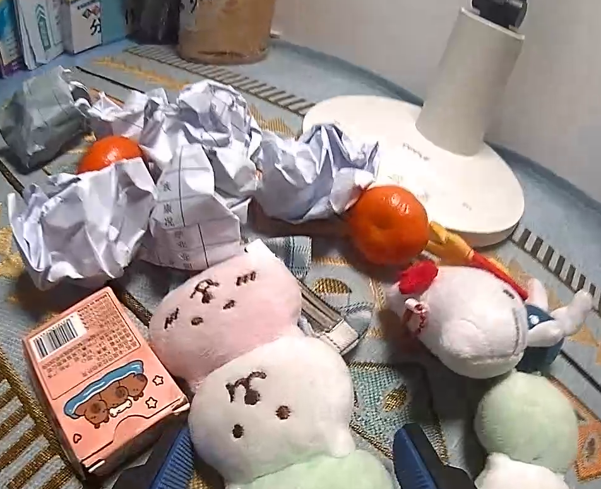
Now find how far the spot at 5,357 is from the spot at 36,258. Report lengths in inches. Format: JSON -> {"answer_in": 1.9}
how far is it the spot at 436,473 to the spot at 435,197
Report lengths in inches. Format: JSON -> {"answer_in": 6.4}
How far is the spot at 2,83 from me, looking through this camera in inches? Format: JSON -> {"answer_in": 12.9}
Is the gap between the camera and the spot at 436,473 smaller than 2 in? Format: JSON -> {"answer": false}
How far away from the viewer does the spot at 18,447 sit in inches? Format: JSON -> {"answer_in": 4.0}
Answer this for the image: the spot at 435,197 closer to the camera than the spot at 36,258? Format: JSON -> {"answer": false}
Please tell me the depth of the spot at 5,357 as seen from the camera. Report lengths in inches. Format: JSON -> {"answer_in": 4.9}
